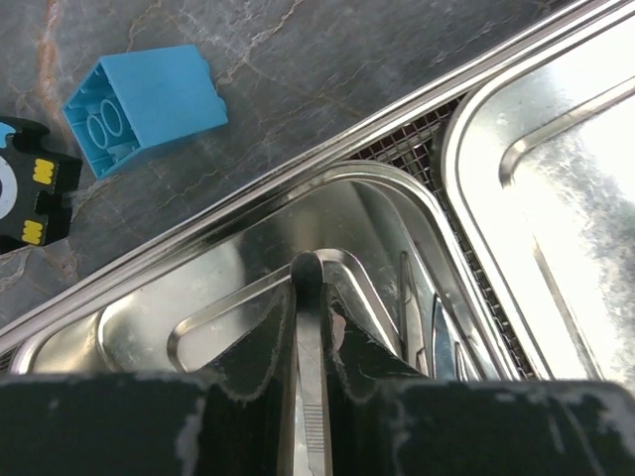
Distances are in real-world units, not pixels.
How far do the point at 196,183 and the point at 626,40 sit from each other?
18.3 cm

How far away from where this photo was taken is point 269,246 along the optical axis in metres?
0.181

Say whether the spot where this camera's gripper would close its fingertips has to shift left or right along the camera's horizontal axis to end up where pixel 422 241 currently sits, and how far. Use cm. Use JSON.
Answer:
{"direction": "right", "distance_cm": 4.8}

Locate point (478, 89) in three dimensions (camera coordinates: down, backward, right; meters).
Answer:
(-0.043, -0.123, 0.046)

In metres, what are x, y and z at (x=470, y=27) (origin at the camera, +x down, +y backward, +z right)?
(-0.086, -0.173, 0.062)

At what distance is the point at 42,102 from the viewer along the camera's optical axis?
0.572 feet

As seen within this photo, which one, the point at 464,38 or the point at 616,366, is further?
the point at 616,366

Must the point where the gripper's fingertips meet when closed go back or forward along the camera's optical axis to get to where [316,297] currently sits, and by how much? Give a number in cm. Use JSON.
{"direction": "back", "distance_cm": 2.3}

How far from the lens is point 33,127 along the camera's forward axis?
16.8 cm

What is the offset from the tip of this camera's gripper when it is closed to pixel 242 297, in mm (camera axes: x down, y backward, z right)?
(7, -38, -30)

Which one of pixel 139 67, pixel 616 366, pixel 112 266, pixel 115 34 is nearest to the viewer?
pixel 112 266

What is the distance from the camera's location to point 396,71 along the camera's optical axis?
176mm

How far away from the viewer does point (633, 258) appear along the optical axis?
0.615 ft

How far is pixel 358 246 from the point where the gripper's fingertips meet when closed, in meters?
0.042

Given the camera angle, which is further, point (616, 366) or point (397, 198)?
point (616, 366)

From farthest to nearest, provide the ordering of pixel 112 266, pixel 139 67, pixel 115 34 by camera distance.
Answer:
pixel 115 34, pixel 139 67, pixel 112 266

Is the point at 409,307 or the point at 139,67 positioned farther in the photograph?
the point at 409,307

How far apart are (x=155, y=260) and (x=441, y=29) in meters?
0.142

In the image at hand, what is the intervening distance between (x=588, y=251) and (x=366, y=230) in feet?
0.322

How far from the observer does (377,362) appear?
0.265 feet

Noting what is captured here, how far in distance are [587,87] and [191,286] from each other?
0.599 ft

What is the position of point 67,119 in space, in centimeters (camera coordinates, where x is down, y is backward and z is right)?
(-4.7, -16.8, -9.9)

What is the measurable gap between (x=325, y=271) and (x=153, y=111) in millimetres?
91

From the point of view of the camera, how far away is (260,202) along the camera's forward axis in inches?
4.67

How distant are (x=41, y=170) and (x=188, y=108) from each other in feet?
0.207

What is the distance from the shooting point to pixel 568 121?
0.175 meters

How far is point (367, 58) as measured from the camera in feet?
0.573
